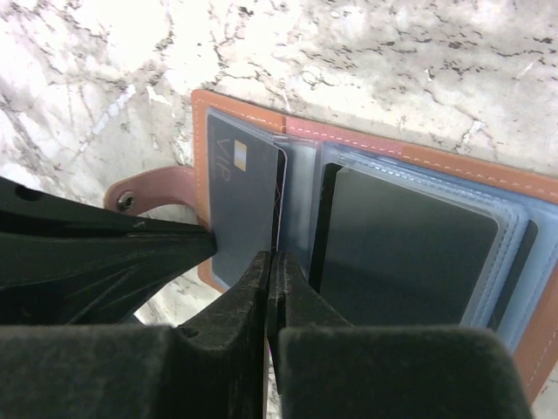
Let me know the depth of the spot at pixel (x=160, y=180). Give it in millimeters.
192
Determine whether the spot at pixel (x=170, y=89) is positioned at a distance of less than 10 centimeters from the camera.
No
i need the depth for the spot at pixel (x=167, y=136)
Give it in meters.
0.200
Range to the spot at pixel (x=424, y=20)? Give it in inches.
4.2
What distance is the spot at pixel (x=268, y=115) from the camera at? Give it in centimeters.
15.0
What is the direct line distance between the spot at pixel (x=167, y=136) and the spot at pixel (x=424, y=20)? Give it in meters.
0.138
